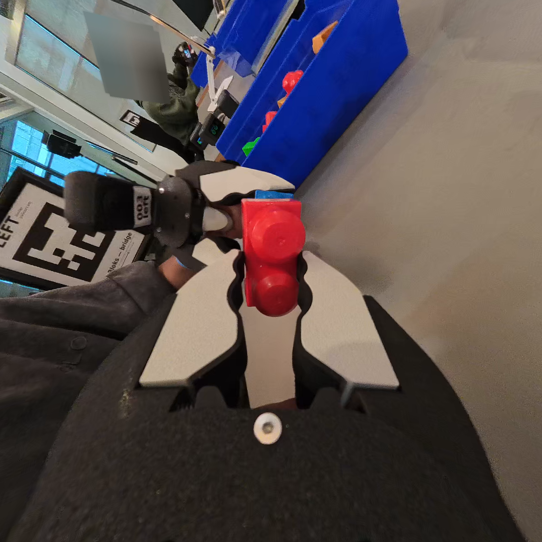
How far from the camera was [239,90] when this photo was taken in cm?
83.4

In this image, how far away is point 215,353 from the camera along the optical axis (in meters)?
0.07

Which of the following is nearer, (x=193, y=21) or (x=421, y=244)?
(x=421, y=244)

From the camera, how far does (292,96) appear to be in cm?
28.2

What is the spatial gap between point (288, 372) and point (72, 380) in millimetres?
294

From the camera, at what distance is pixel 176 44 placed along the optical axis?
3.41m

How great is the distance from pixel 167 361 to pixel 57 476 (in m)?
0.03

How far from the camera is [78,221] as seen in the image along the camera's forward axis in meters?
0.17

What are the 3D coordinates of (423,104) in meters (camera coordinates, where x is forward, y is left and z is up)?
(0.255, -0.171, 0.186)

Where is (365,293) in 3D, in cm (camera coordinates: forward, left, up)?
(22.5, -9.4, -2.3)

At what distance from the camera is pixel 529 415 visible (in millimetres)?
128

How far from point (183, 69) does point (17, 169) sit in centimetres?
181.2

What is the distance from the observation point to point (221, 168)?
212 mm

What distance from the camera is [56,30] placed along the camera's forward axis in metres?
3.21

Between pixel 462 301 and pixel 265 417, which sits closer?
pixel 265 417

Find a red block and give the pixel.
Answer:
(272, 258)

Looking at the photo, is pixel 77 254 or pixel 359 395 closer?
pixel 359 395

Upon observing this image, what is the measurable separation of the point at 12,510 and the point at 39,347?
17.0 centimetres
